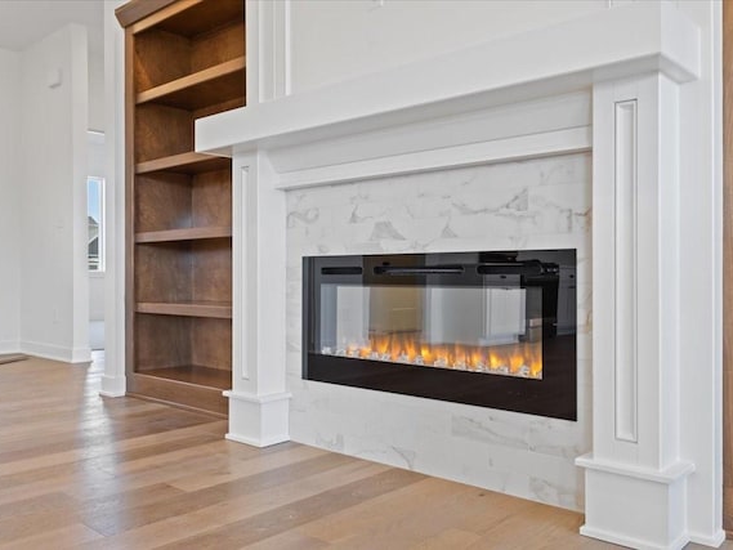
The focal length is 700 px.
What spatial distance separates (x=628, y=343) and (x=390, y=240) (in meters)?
1.00

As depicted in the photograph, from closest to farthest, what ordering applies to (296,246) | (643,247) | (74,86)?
(643,247) → (296,246) → (74,86)

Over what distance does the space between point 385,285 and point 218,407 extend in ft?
4.02

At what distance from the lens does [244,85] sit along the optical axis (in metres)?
3.64

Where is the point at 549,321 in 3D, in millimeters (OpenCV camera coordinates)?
(566, 144, 2169)

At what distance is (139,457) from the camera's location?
269 centimetres

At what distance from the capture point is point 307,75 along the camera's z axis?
279cm

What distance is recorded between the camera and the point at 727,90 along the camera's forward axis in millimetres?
1839

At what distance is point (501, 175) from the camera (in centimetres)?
224

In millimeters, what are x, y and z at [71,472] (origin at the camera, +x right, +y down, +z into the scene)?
(-1035, 692, 2497)

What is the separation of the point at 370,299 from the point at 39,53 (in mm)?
4711

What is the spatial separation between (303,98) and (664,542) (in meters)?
1.79

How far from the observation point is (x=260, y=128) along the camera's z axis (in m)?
2.68

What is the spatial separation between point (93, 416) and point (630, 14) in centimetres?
294

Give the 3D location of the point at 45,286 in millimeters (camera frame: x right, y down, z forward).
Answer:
(-2685, 97, 5966)

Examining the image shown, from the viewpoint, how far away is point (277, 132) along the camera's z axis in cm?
261

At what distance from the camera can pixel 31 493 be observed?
226 cm

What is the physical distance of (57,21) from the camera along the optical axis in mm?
5525

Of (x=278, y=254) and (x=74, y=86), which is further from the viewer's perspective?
(x=74, y=86)

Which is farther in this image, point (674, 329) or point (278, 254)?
point (278, 254)

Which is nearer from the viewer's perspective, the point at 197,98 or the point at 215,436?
the point at 215,436

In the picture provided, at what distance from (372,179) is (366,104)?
38 centimetres

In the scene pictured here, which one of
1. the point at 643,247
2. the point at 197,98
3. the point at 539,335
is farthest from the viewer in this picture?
the point at 197,98
